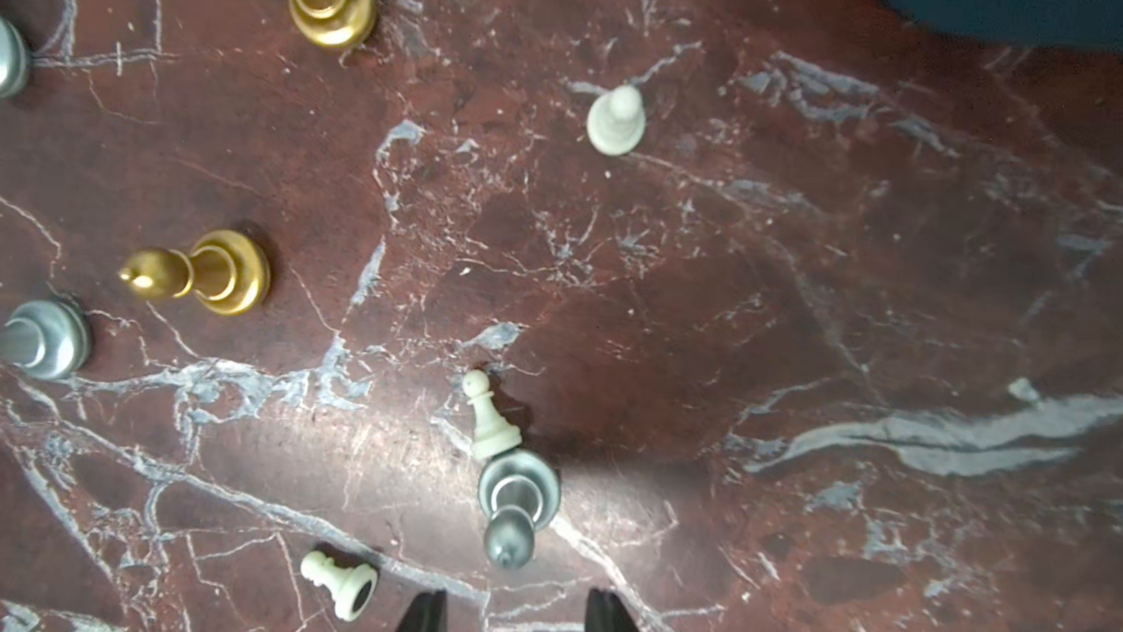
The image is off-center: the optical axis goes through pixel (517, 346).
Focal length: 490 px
Q1. where is the white pawn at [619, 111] relative to the camera? answer as x, y, z in inches, using x right, y down, z forward.
A1. (1.1, -2.3, 5.2)

